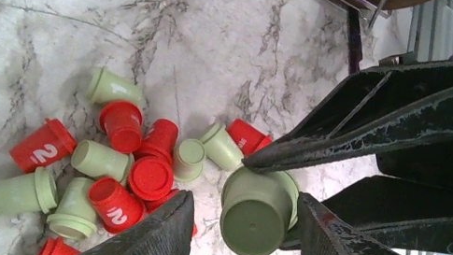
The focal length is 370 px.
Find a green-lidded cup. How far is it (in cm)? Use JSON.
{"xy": [30, 191], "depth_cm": 26.6}
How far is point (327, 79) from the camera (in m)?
0.472
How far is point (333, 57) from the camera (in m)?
0.489
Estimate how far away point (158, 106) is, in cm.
36.2
